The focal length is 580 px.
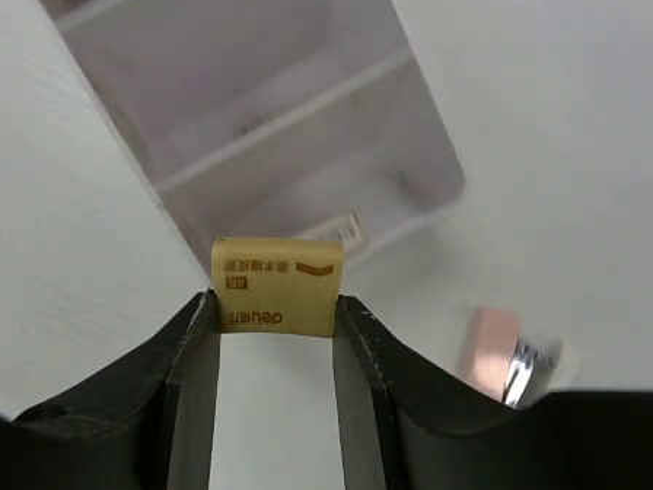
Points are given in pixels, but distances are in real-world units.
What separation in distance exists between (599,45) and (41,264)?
28.0cm

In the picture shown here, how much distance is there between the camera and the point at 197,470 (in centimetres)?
10.8

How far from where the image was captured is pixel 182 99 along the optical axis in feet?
0.777

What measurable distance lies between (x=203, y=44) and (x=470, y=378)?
0.540 ft

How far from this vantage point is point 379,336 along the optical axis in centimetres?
11.1

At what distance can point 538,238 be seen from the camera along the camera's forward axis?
26.4cm

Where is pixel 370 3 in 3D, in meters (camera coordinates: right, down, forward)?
(0.014, -0.079, 0.188)

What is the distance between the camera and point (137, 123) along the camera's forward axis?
0.775ft

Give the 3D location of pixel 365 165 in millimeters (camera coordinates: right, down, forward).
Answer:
(17, -36, 264)

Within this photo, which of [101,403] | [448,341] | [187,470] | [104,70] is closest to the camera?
[101,403]

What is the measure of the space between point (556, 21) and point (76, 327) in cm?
26.5

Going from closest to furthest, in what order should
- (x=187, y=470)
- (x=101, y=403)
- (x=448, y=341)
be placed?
1. (x=101, y=403)
2. (x=187, y=470)
3. (x=448, y=341)

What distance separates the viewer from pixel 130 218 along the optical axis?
0.263 meters

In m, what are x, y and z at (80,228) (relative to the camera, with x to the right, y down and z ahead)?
(-0.116, -0.008, 0.262)

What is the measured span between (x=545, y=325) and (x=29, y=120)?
0.259m

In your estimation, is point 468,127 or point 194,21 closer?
point 194,21

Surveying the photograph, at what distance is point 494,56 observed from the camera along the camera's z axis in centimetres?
27.3

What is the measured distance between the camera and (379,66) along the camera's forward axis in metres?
0.178

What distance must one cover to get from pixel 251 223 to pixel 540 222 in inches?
5.09

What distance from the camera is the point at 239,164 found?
0.615 ft

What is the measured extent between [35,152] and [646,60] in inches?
11.43

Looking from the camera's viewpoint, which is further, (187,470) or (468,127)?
(468,127)

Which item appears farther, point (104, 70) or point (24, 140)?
point (24, 140)
